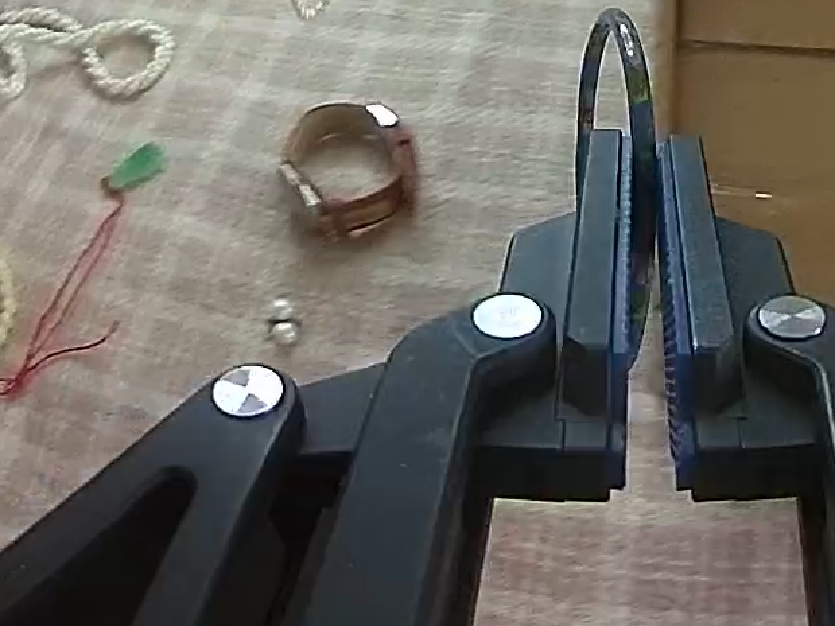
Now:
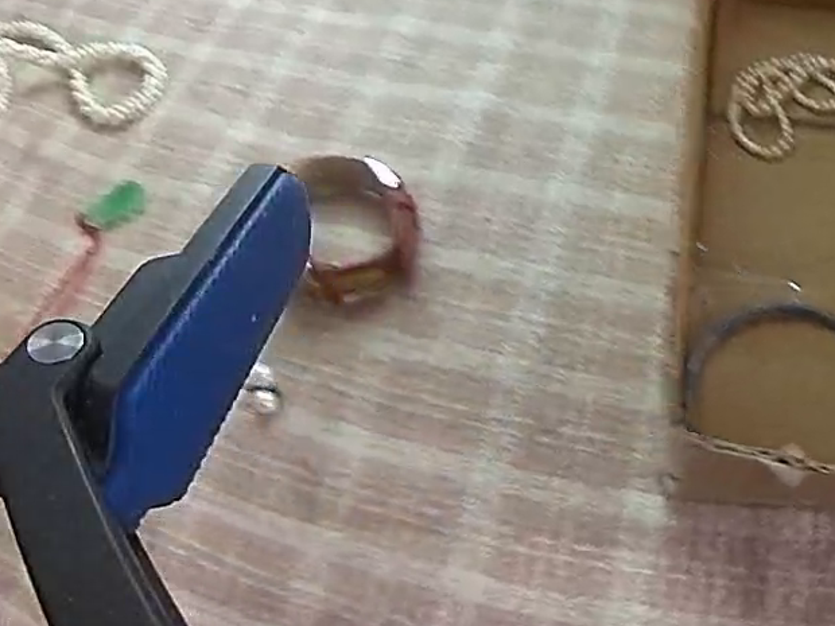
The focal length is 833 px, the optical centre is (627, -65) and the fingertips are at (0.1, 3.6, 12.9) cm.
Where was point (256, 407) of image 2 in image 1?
[277, 339]
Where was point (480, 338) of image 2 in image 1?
[478, 259]
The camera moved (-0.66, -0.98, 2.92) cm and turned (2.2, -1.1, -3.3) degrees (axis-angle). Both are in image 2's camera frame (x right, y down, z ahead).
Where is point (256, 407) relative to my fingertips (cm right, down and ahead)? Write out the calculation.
In image 1: (277, 339)
Lens distortion: too large to triangulate
Estimated depth ~ 22.9 cm
Right of the camera ~ -12.6 cm
Down from the camera ~ 16.1 cm
Offset = (right, down, depth) - fingertips = (-12.6, 16.1, 22.9) - (0.1, 3.6, 12.9) = (-12.7, 12.5, 10.0) cm
Between the fingers? no
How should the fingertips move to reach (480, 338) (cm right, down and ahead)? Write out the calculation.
In image 1: (478, 259)
Lens distortion: too large to triangulate
Estimated depth ~ 26.3 cm
Right of the camera ~ -5.1 cm
Down from the camera ~ 14.1 cm
Offset = (right, down, depth) - fingertips = (-5.1, 14.1, 26.3) - (0.1, 3.6, 12.9) = (-5.2, 10.5, 13.4) cm
Between the fingers? no
